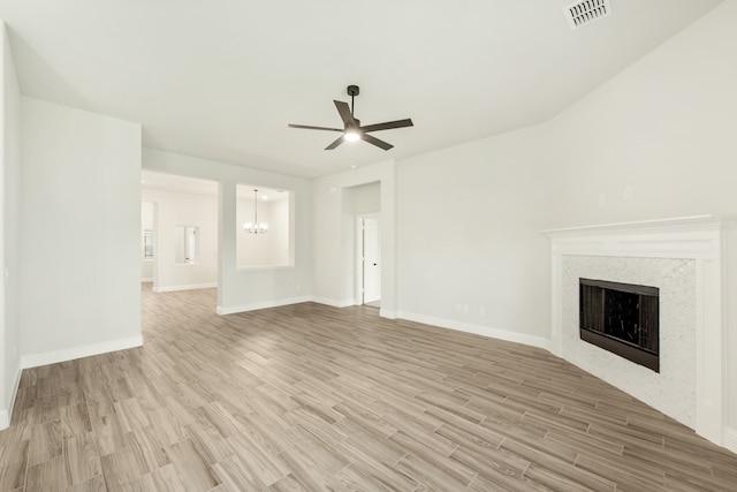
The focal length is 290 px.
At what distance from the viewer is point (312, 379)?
3137 mm

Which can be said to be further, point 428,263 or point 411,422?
point 428,263

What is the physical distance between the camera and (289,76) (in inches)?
116

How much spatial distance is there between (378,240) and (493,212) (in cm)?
369

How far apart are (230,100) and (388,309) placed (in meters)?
4.35

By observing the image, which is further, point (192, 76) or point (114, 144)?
point (114, 144)

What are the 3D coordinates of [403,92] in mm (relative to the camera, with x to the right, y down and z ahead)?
(392, -1711, 3256)

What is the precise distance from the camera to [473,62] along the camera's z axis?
108 inches

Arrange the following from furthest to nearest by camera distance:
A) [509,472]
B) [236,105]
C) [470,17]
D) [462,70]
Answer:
[236,105]
[462,70]
[470,17]
[509,472]

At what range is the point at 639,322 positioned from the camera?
2779mm

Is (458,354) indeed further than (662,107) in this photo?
Yes

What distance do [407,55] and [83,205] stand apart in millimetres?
4349

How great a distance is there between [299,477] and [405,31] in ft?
10.8

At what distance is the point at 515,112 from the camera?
148 inches

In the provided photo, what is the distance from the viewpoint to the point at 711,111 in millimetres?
2258

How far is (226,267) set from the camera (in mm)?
6168

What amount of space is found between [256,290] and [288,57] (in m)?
5.19

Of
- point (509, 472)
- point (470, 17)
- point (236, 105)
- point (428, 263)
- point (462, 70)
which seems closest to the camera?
point (509, 472)

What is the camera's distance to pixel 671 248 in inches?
98.3

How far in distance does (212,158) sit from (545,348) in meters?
6.65

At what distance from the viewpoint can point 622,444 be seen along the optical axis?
2.11 m

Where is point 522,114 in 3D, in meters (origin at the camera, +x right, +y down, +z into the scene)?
(2.02, -1.73, 3.83)

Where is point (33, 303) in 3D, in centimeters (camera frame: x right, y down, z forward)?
(-395, 68, 344)
